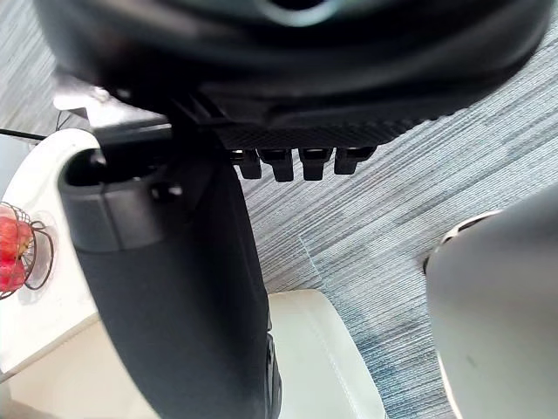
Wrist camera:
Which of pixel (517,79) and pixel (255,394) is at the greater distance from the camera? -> pixel (517,79)
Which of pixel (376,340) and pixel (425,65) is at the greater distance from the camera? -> pixel (376,340)
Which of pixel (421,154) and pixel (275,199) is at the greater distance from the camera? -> pixel (275,199)
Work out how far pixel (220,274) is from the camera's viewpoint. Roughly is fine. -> about 5 cm
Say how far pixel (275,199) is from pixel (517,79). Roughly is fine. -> about 57 cm
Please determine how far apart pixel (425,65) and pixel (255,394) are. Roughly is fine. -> about 8 cm
